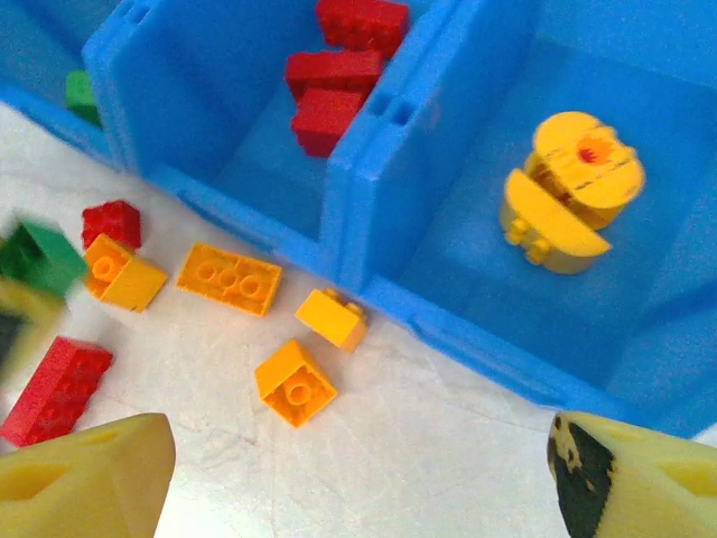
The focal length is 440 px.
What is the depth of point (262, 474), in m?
0.252
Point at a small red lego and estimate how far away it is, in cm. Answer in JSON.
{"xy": [50, 404], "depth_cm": 26.0}
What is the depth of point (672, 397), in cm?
15.8
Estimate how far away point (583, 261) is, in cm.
22.7
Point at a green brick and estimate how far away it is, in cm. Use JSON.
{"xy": [38, 257], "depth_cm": 18.7}
